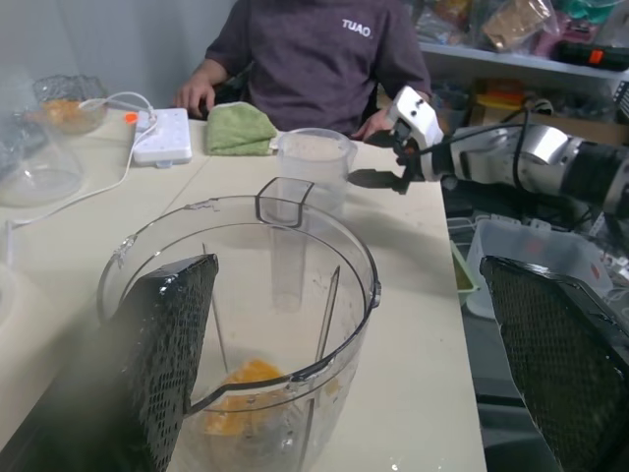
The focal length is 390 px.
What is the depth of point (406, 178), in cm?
48.8
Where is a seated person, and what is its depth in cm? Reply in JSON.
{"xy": [314, 58], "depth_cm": 95.1}
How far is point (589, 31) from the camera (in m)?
1.37
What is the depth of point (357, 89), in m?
1.00
